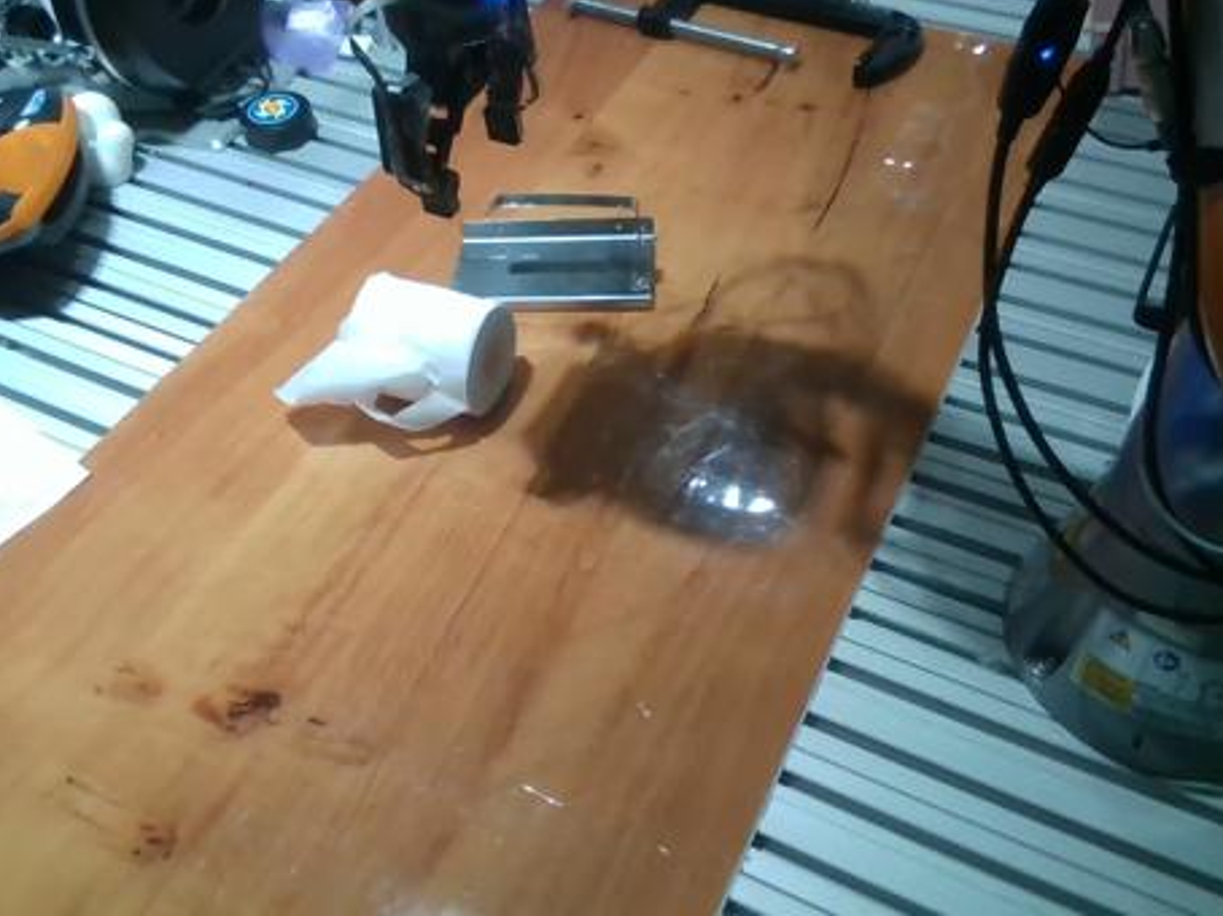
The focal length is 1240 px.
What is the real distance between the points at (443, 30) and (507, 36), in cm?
10.9
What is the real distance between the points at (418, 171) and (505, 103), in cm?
11.7
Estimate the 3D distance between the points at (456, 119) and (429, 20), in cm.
6.8
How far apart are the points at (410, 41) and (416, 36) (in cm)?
0.6
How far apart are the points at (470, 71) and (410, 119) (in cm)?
5.6
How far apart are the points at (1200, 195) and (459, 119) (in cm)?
44.0
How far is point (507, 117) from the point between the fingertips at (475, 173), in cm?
4.7
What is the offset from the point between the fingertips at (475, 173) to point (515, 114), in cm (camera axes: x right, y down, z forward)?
2.7, -4.1, 0.4
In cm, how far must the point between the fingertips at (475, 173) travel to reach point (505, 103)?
5.2
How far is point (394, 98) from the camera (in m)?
0.727
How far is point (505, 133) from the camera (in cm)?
86.2
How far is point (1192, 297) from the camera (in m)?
0.530
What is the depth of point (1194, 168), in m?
0.510
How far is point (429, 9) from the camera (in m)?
0.711
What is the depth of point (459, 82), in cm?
75.9
